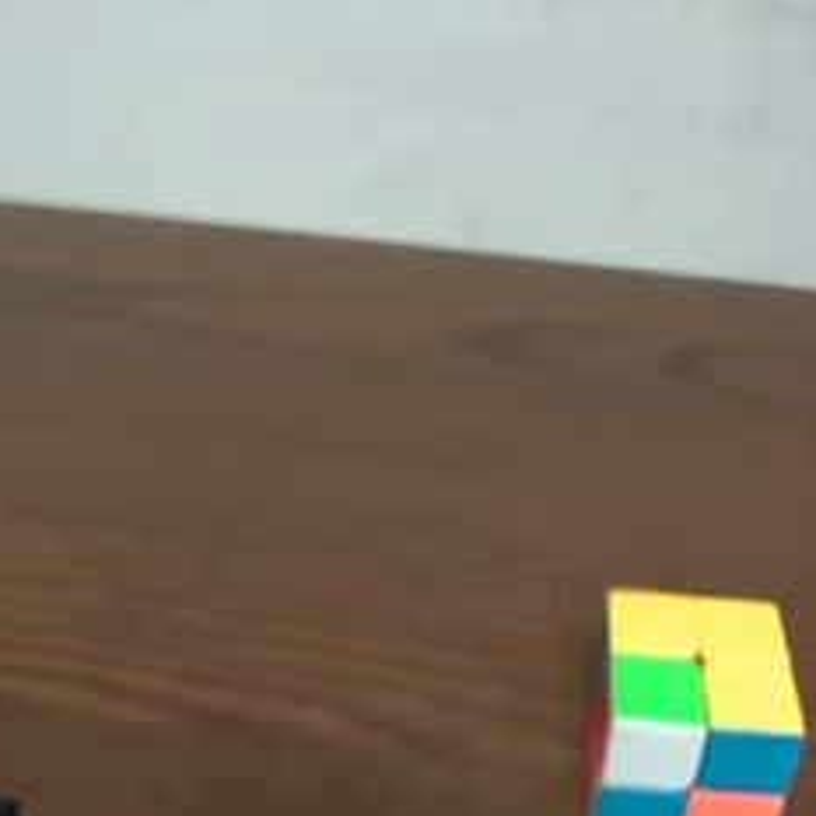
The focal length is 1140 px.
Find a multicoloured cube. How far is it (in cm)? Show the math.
Location: (698, 730)
Endpoints: (600, 717), (803, 735)
Apparent size = √((803 − 600)² + (735 − 717)²) = 204 px
Actual size ≈ 5.1 cm
Depth = focal length × actual size ÷ apparent size = 1140 × 5.1 ÷ 204 = 28.5 cm
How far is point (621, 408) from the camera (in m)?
0.506
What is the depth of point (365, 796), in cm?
31.9
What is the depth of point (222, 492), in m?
0.427
